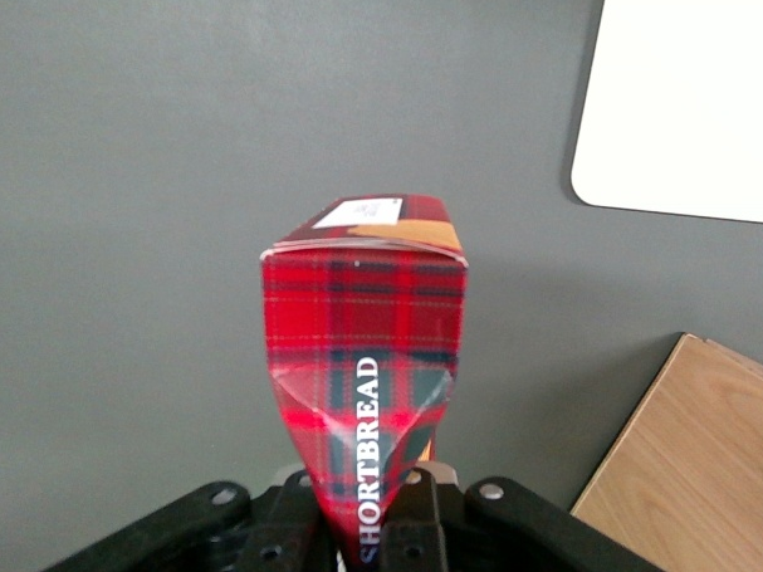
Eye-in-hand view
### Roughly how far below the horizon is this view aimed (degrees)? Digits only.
71

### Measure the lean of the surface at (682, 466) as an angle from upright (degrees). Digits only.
5

